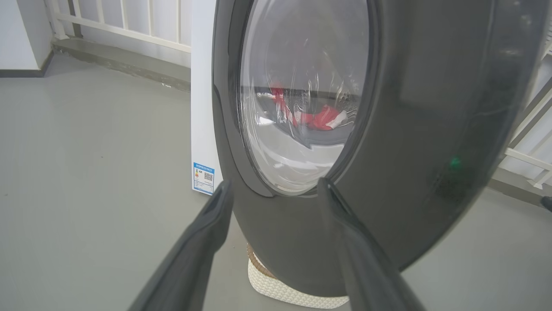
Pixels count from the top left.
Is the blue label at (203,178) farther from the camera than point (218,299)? Yes
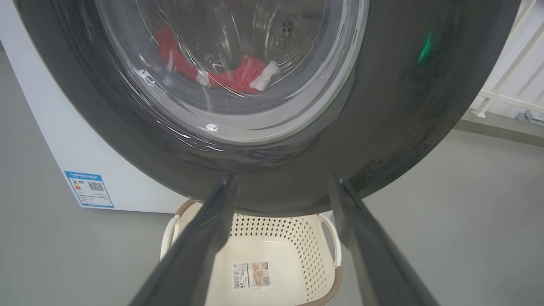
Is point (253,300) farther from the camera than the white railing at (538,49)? No
